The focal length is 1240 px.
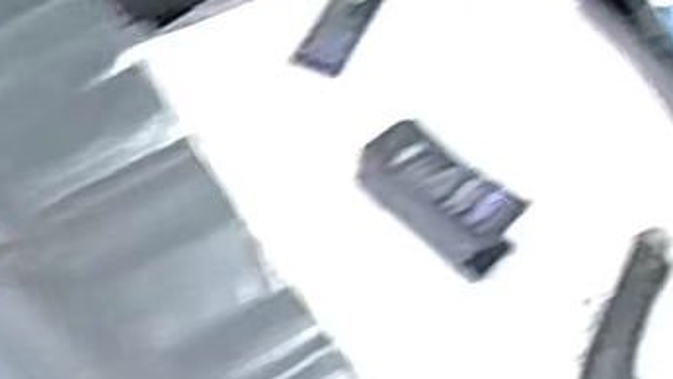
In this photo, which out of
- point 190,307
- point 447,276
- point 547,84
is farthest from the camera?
point 547,84

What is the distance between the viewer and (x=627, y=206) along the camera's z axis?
74.6 centimetres

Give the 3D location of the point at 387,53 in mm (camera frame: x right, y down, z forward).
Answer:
(33, -90, 815)

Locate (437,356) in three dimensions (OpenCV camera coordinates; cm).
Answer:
(5.6, 9.2, 68.7)

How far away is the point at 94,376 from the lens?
570 millimetres

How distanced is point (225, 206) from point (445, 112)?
6.56 inches

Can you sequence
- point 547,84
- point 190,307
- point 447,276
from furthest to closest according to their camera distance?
point 547,84 > point 447,276 > point 190,307

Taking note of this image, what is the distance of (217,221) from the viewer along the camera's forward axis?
2.312 feet

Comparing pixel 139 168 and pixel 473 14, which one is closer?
pixel 139 168

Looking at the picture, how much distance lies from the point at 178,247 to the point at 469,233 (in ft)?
0.54

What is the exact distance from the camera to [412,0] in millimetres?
841

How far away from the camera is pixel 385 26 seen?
2.720 ft

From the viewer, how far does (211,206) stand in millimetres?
709

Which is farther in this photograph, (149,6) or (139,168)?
(149,6)

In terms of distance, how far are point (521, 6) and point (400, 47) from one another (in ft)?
0.30

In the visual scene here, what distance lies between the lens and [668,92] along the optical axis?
79.3cm

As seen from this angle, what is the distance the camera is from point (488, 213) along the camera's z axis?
70.5cm

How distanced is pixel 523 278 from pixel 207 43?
0.25 metres

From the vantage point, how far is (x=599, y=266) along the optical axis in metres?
0.73

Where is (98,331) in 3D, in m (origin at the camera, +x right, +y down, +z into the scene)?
(-0.114, 0.067, 0.591)

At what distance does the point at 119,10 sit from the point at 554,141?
0.29 meters

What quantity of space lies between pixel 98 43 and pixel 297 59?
12.8 centimetres

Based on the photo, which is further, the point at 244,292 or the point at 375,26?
the point at 375,26
